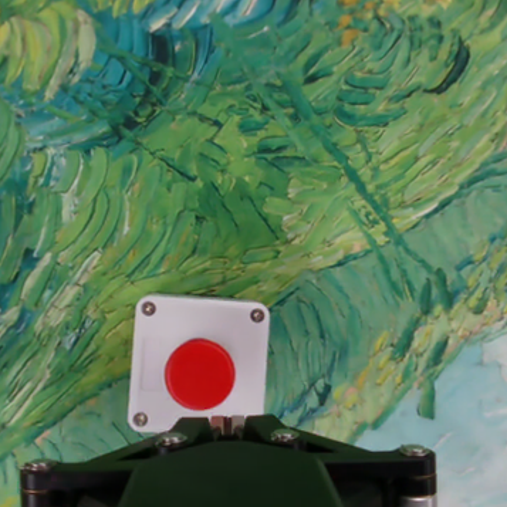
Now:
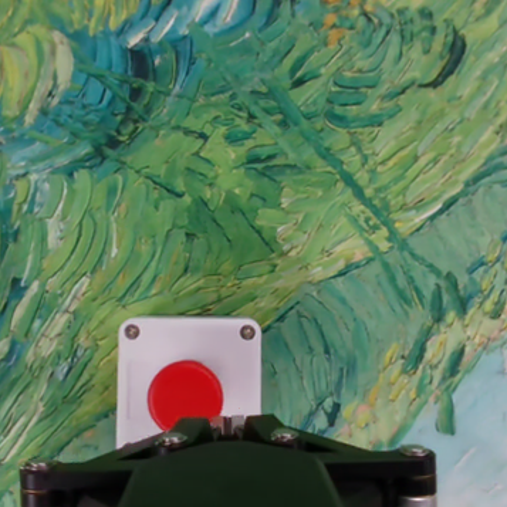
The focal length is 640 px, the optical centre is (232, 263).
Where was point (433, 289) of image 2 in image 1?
[424, 282]
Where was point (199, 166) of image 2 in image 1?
[212, 153]
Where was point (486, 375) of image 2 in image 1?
[466, 366]
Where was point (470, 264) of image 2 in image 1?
[459, 262]
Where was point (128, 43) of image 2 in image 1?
[150, 27]
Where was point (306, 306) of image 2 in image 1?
[305, 291]
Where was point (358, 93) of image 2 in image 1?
[367, 93]
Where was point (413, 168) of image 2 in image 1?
[413, 168]
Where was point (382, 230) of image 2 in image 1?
[381, 225]
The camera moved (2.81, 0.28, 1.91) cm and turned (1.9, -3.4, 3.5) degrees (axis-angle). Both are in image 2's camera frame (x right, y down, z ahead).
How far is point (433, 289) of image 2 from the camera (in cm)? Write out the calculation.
Same point in image 1: (424, 282)
Lens distortion: small
With the camera's turn undone = (424, 282) rotated by (-1.9, 3.4, -3.5) degrees = (468, 291)
Shift in x = 468 − 433 = 35 px
Pixels from centre = 468 − 232 = 236 px
Depth = (focal length × move right − pixels from centre × move ahead) ÷ shift = (640 × 2.81 − 236 × 1.91) ÷ 35 = (1798.4 − 450.76) ÷ 35 = 1347.64 ÷ 35 = 38.5 cm
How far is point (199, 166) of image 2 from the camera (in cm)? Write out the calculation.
Same point in image 1: (212, 153)
Lens distortion: small
With the camera's turn undone = (212, 153) rotated by (-1.9, 3.4, -3.5) degrees = (244, 175)
Shift in x = 244 − 199 = 45 px
Pixels from centre = 244 − 232 = 12 px
Depth = (focal length × move right − pixels from centre × move ahead) ÷ shift = (640 × 2.81 − 12 × 1.91) ÷ 45 = (1798.4 − 22.92) ÷ 45 = 1775.48 ÷ 45 = 39.5 cm
